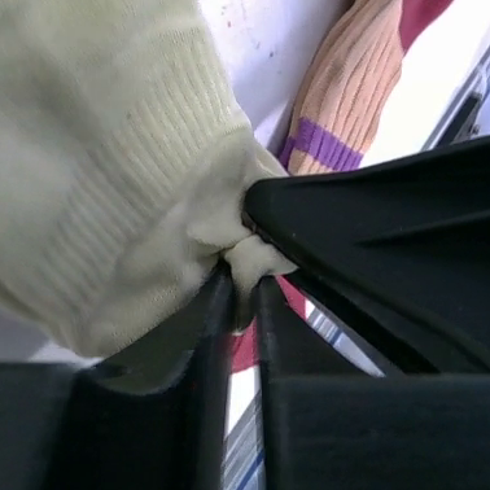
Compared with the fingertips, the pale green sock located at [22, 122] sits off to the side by 3.9 centimeters to the left.
